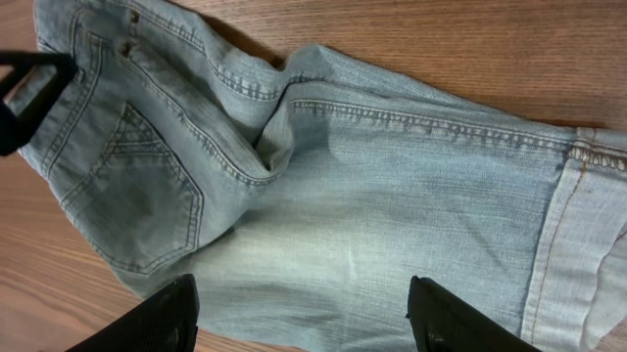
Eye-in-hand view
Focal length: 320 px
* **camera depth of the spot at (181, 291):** 82mm.
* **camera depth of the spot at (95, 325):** 418mm.
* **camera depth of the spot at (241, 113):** 235mm.
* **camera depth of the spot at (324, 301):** 277mm.
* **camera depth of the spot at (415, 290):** 90mm.
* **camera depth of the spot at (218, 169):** 236mm.
